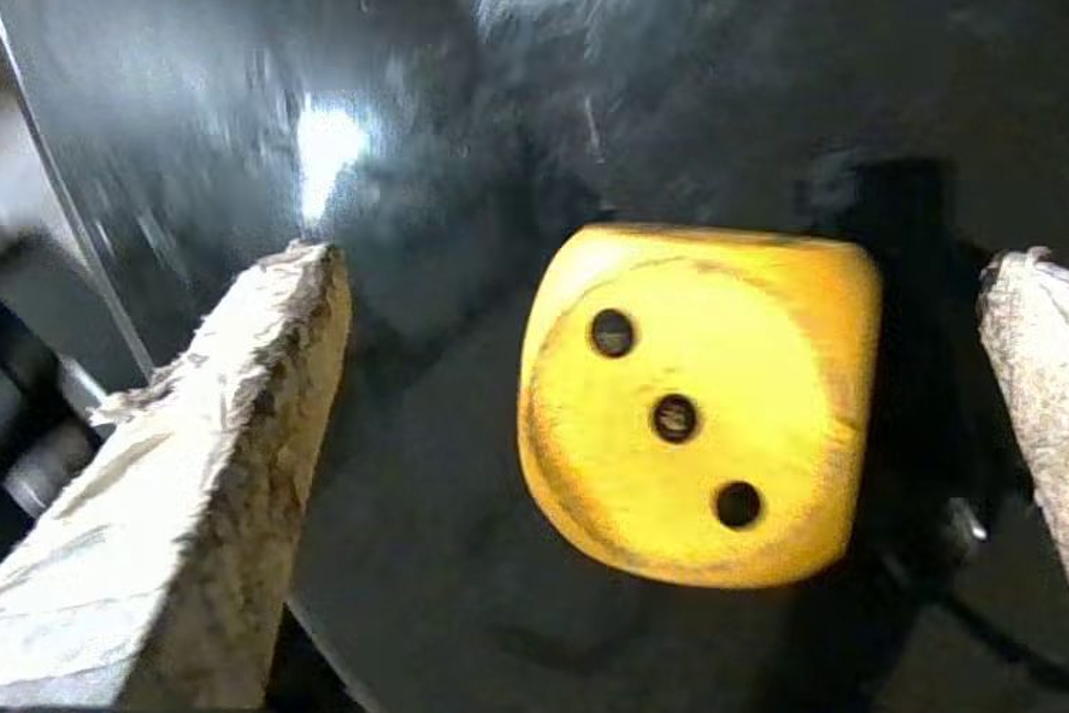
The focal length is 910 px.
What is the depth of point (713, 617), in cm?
18.2
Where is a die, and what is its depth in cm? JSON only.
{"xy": [699, 404], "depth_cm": 12.1}
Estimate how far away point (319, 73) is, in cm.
19.9
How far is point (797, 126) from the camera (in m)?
0.170
